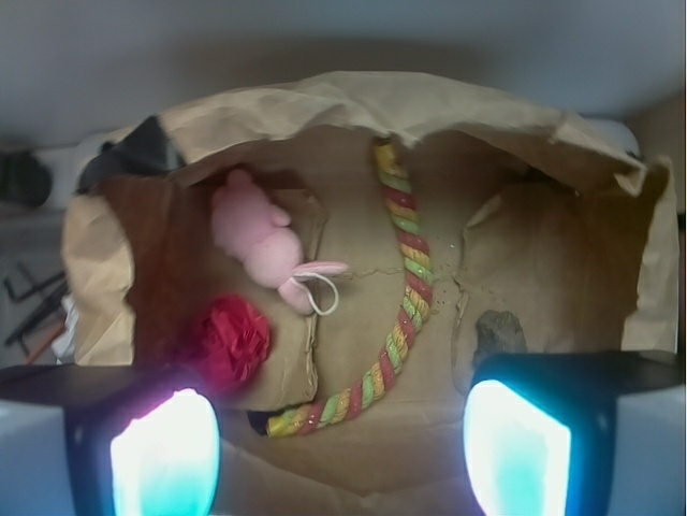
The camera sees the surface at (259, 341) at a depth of 21.8cm.
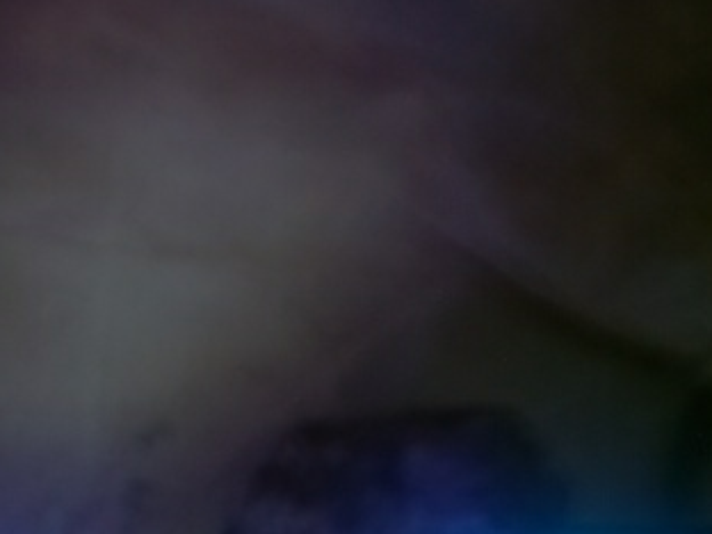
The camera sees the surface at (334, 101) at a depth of 12.0cm.
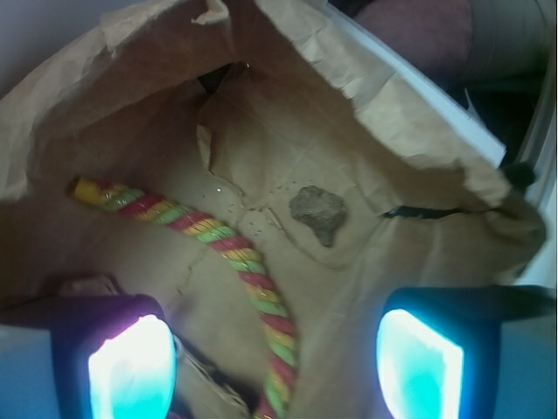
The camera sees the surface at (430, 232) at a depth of 15.6cm.
